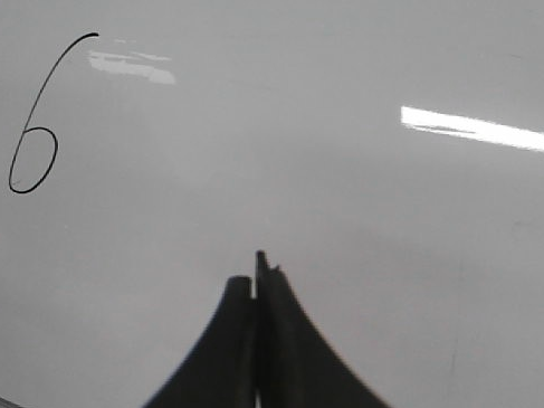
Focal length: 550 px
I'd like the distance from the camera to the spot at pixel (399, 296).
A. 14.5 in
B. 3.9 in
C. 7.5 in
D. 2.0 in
A
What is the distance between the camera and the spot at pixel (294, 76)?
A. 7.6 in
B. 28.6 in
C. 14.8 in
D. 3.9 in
C
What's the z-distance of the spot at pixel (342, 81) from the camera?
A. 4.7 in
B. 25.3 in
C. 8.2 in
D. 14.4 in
D
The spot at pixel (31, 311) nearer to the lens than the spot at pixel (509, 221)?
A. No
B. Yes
A
